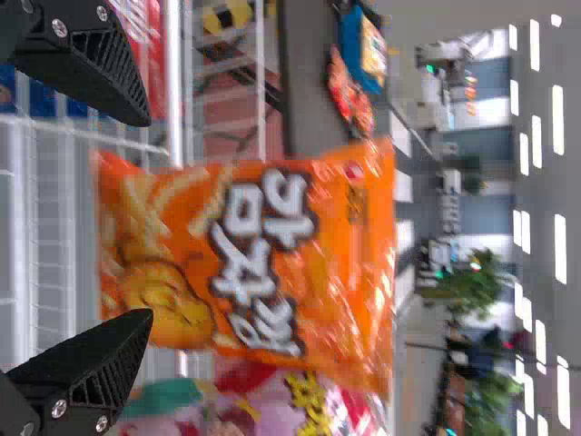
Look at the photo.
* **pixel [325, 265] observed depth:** 21.6 centimeters.
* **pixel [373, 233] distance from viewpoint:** 22.3 centimeters.
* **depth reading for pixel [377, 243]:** 22.3 centimeters.
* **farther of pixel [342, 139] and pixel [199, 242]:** Pixel [342, 139].
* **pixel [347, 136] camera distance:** 132.8 centimeters.
